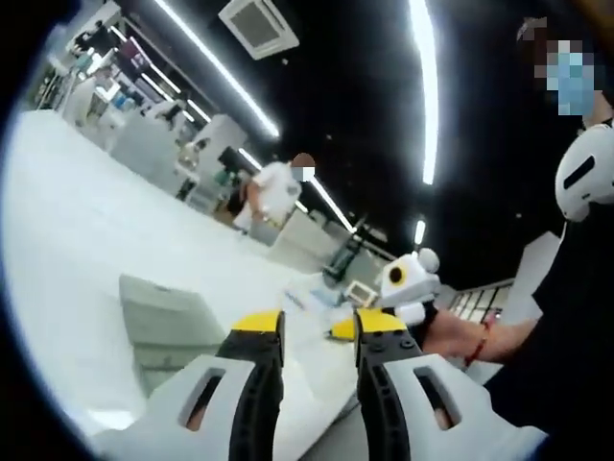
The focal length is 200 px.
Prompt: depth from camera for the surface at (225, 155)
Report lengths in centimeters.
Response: ~338 centimeters

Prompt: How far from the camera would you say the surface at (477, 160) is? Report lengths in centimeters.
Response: ~190 centimeters

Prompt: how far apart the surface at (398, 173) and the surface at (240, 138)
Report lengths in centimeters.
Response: ~374 centimeters

